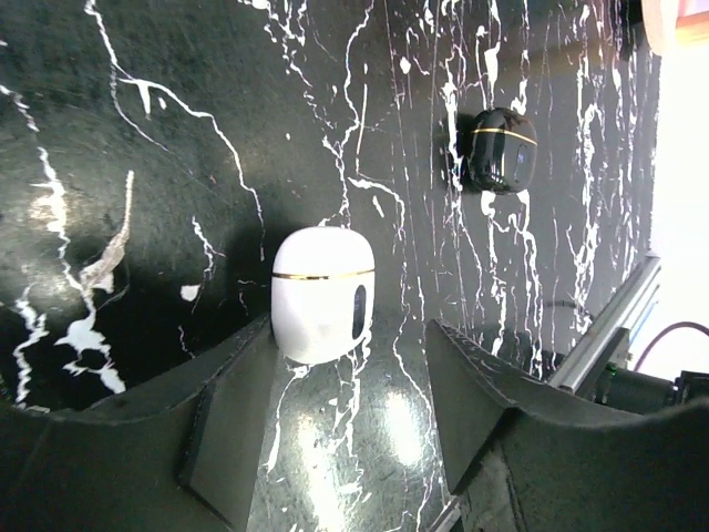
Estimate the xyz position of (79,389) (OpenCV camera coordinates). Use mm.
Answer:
(-75, 32, 116)

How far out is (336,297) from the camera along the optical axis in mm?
131

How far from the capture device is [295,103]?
0.15m

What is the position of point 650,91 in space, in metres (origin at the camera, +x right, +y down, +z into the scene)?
(0.350, -0.212, 0.506)

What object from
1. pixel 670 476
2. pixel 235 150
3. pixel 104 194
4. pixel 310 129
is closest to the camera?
pixel 670 476

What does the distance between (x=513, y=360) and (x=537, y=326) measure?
4.4 centimetres

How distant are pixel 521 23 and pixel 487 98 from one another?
0.06m

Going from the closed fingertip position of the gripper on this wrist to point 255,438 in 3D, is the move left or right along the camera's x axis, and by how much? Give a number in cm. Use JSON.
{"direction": "left", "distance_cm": 2.6}

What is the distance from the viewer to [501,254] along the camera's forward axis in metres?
0.28

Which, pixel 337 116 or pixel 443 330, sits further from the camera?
pixel 337 116

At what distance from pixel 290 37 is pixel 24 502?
0.492 feet

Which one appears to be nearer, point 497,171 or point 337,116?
point 337,116

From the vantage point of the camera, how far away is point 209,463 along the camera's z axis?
8.2 cm

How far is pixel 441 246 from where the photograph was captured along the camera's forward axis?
0.759 ft

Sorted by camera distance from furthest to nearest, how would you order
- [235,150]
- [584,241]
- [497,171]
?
1. [584,241]
2. [497,171]
3. [235,150]

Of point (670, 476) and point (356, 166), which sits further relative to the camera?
point (356, 166)

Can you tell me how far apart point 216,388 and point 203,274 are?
0.06 meters

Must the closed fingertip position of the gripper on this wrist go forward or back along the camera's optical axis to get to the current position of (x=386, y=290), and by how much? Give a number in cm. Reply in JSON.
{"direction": "forward", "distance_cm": 5.4}

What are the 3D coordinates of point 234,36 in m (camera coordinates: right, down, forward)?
(-0.038, -0.074, 0.135)

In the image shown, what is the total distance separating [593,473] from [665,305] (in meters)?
0.80

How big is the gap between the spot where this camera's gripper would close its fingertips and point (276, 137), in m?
0.07

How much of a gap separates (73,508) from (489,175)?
0.22 m

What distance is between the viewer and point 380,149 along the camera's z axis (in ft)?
0.62

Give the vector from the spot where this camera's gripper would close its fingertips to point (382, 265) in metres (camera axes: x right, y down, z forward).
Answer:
(0.014, -0.021, 0.050)

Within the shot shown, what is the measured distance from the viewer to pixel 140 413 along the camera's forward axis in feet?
0.22

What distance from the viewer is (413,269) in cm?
21.6

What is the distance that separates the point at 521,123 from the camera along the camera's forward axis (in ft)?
0.77
